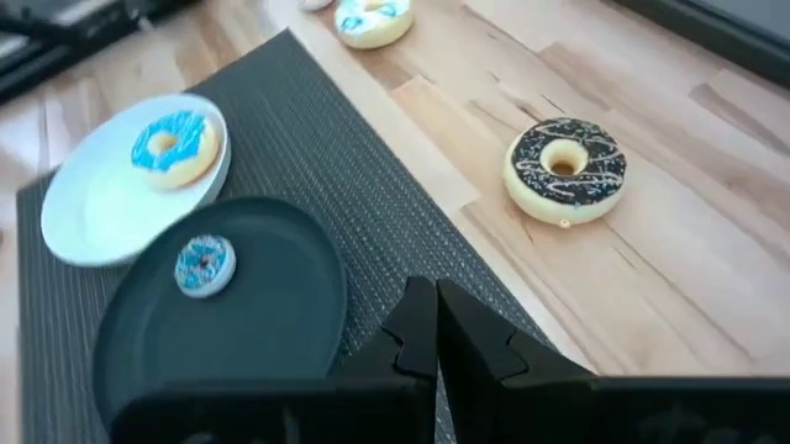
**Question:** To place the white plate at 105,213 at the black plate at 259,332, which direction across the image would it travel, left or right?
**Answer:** Right.

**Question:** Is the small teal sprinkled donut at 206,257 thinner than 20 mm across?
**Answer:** No.

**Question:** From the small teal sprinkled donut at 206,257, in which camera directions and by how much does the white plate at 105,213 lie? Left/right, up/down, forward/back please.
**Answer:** 134 mm to the left, then 36 mm up, then 72 mm forward.

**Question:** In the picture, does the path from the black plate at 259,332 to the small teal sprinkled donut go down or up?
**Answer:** Up.

